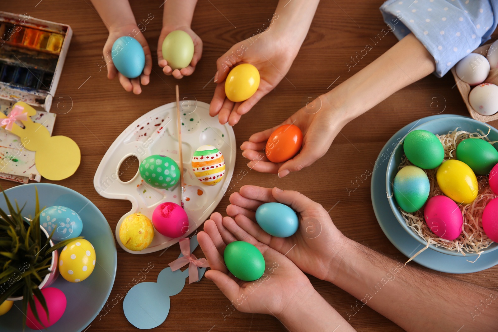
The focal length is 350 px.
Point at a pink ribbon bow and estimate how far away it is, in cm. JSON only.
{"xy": [189, 260], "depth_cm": 46.0}
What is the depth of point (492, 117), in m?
0.48
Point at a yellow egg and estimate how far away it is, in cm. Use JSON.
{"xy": [458, 181], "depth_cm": 41.8}
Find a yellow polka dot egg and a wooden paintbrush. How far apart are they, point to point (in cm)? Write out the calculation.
Yellow polka dot egg: at (77, 260), depth ≈ 40.8 cm
Wooden paintbrush: at (180, 147), depth ≈ 49.0 cm
Difference in the image plane ≈ 17.1 cm
Depth difference = 49.0 − 40.8 = 8.2 cm
Straight-line distance = √(difference in the image plane² + depth difference²) = √(17.1² + 8.2²) = 19.0 cm
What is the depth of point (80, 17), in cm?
54.8
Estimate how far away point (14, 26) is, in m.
0.52
